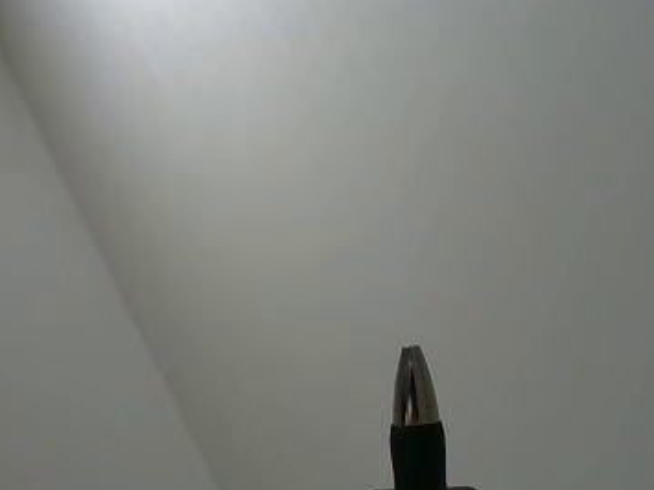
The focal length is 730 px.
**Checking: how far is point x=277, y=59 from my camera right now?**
About 543 mm

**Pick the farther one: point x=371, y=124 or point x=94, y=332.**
Point x=94, y=332

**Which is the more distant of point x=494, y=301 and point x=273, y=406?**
Point x=273, y=406

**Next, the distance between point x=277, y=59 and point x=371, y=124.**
About 104 mm

